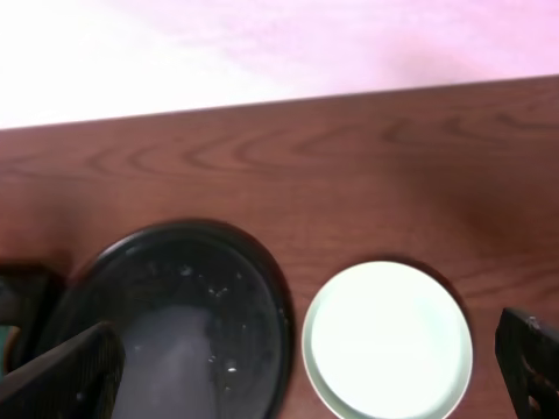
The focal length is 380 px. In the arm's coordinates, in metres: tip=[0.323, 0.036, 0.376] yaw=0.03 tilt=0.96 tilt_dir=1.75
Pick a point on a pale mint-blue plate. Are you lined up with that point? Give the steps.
Pale mint-blue plate: pixel (387, 340)
Going straight down, the gripper lands at: (371, 403)
Offset right in the image ~ 0.024 m
Offset up in the image ~ 0.066 m
Image right, in the arm's axes = (cos(yaw), sin(yaw)) = (cos(0.03), sin(0.03)) = (1.000, 0.030)
Image up, in the arm's axes = (-sin(yaw), cos(yaw)) = (-0.030, 1.000)
Move = offset right * image right + offset up * image up = 0.024 * (1.000, 0.030) + 0.066 * (-0.030, 1.000) = (0.022, 0.067) m
Target = tip + move = (0.323, 0.036) + (0.022, 0.067) = (0.345, 0.103) m
Length of the move = sqrt(0.022**2 + 0.067**2) = 0.071 m
Lined up (within 0.02 m)? 0.071 >= 0.02, so no
